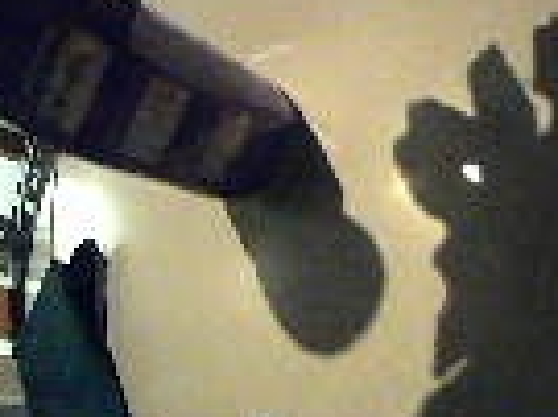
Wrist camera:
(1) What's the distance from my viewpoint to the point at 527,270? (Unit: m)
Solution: Approximately 0.065 m.
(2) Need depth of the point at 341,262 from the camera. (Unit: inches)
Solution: Approximately 4.3 in.
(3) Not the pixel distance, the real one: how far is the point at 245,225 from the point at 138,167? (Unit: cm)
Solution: Approximately 6.7 cm.
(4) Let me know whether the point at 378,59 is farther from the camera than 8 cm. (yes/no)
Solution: Yes.
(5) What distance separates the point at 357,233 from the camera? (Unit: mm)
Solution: Approximately 106 mm.
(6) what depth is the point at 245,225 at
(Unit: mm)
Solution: Approximately 150 mm.
